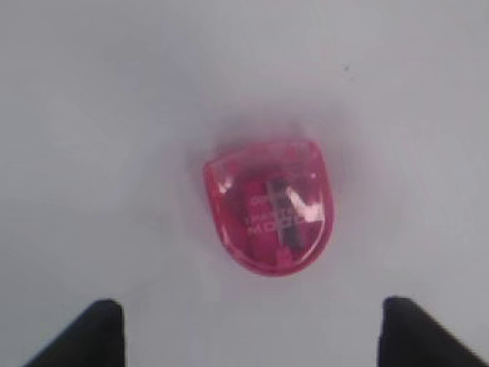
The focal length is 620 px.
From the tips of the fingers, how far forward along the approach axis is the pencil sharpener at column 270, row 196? About 0.069 m, forward only.
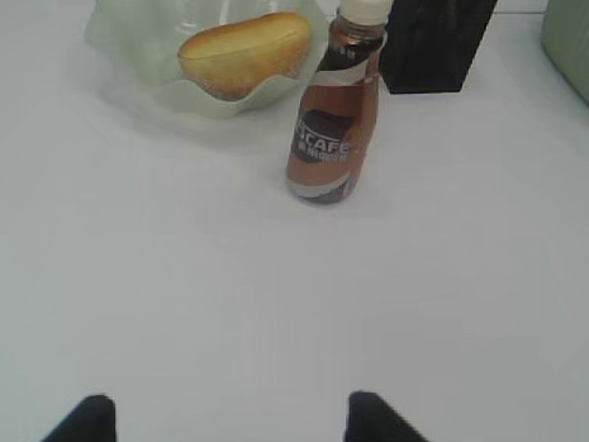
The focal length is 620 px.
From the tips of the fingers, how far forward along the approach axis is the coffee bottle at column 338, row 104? About 0.342 m, forward only.
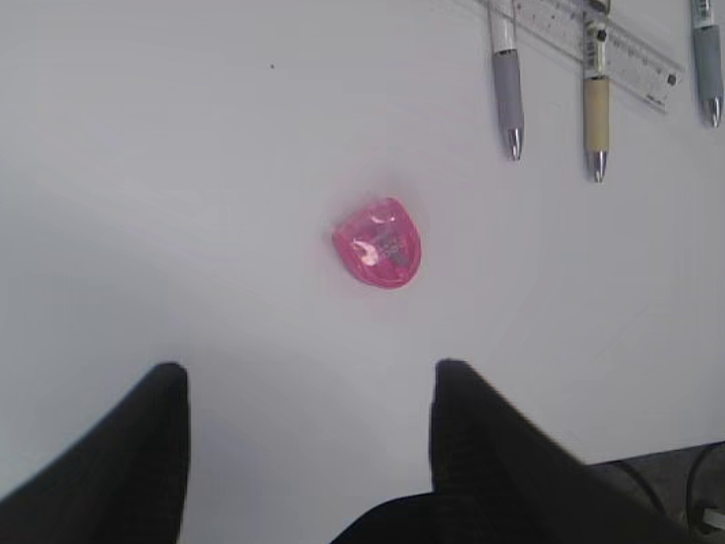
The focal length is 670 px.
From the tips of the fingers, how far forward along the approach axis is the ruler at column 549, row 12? About 0.271 m, forward only.
